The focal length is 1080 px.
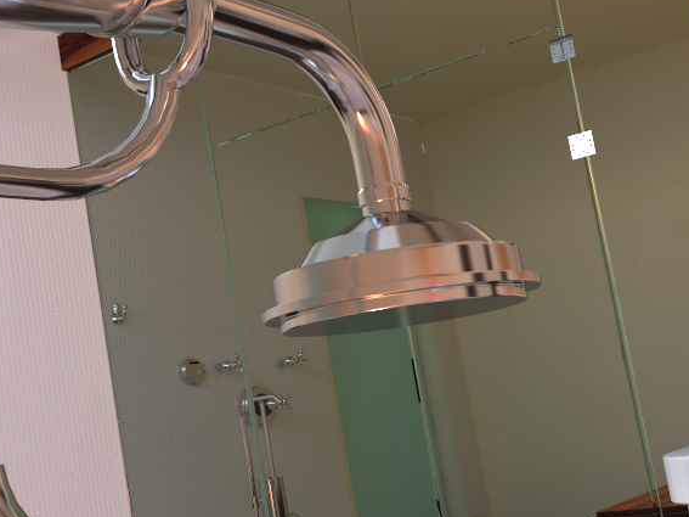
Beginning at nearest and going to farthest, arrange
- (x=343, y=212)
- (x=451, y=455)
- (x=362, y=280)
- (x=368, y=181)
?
(x=362, y=280), (x=368, y=181), (x=451, y=455), (x=343, y=212)

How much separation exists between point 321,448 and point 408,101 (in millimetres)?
1130

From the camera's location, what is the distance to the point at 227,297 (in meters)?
3.72

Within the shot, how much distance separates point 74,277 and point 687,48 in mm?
2370

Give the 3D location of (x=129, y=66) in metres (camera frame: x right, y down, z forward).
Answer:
(-0.05, -0.04, 0.24)

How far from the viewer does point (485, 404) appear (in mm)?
3084

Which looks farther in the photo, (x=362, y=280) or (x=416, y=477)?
(x=416, y=477)

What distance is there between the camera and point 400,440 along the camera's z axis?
129 inches

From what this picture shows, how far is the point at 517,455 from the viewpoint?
3.02 meters

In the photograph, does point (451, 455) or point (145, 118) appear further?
point (451, 455)

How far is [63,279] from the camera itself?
403 cm

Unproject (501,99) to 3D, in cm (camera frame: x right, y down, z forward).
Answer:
(45, -46, 309)

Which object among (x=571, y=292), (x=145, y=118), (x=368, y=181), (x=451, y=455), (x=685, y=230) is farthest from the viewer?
(x=451, y=455)

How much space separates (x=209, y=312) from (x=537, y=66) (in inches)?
57.1

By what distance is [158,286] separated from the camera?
3.93 metres

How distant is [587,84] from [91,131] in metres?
2.05

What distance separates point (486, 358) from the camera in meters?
3.08

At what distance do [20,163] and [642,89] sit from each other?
2.29 metres

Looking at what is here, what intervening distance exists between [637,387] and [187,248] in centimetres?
173

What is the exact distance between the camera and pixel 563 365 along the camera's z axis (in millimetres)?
2932

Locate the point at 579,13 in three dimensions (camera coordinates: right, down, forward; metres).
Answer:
(0.65, -0.68, 2.96)

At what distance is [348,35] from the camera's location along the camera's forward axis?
136 inches

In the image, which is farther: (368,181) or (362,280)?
(368,181)
